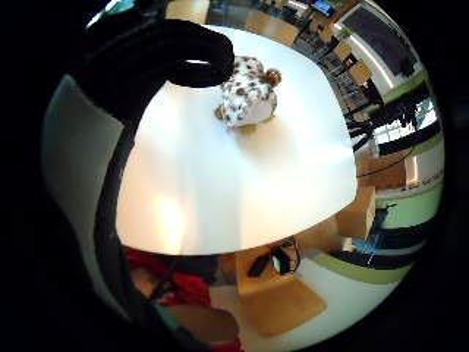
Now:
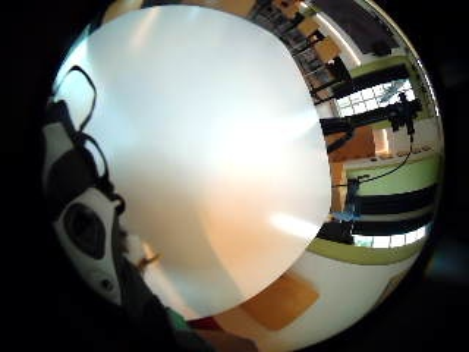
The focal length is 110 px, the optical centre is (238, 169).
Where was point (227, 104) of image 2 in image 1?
[291, 98]
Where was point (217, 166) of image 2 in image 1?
[287, 118]
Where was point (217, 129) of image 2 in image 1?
[287, 105]
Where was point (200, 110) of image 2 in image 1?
[279, 96]
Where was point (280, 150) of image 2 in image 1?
[316, 125]
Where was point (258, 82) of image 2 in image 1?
[304, 92]
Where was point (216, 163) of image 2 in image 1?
[286, 117]
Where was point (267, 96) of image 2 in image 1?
[309, 99]
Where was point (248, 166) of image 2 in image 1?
[300, 124]
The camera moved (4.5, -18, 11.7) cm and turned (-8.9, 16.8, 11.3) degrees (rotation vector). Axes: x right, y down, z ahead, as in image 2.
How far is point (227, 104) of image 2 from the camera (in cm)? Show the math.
Same point in image 1: (291, 98)
Lens distortion: too large to triangulate
Depth: about 14.3 cm
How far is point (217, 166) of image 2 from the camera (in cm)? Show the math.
Same point in image 1: (287, 118)
Lens distortion: too large to triangulate
Depth: about 13.3 cm
